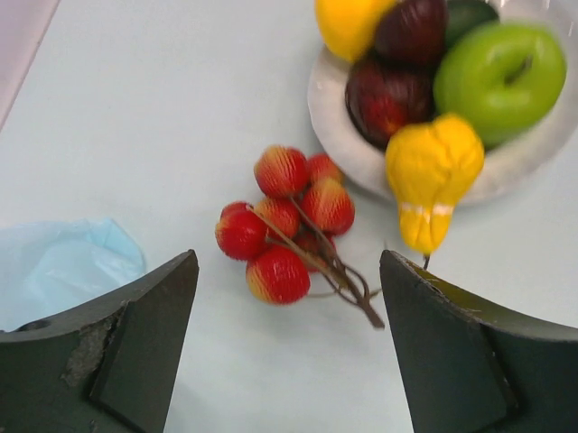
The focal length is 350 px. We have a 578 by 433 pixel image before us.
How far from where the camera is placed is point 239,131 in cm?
37.0

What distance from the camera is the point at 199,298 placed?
13.37 inches

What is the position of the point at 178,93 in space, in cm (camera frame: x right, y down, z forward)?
(-13.2, -14.7, 40.9)

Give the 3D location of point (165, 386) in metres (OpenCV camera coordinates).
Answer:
(-0.041, 0.054, 0.113)

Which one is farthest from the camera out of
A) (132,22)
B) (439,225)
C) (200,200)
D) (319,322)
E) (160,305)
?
(132,22)

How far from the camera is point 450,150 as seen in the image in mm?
208

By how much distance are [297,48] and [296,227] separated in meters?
0.224

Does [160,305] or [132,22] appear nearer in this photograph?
[160,305]

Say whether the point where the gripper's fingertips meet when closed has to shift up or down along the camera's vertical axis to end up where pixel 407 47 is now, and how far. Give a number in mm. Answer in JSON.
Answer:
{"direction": "up", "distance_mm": 132}

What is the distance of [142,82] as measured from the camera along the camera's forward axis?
16.98 inches

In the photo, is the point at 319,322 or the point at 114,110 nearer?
the point at 319,322

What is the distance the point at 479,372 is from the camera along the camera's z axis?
7.3cm

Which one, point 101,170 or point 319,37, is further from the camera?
point 101,170

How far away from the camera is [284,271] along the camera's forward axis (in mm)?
220

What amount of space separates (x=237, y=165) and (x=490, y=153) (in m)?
0.228

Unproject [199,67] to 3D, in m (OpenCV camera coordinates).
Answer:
(-0.108, -0.177, 0.409)

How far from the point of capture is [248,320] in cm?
32.0

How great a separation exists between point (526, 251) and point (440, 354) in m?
0.223

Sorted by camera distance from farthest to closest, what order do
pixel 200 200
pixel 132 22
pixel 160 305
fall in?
pixel 132 22
pixel 200 200
pixel 160 305

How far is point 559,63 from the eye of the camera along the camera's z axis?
211mm

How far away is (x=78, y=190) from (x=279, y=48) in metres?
0.290

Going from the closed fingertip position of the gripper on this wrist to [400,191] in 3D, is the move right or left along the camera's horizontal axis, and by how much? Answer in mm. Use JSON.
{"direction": "right", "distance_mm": 75}

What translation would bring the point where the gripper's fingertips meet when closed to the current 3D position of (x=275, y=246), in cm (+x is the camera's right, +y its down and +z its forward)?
(-1.0, 0.1, 8.7)

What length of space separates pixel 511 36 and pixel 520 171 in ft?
0.293

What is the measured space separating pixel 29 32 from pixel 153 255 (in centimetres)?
43.6

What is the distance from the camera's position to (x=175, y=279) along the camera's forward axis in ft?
0.405

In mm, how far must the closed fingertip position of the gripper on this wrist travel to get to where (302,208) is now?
106
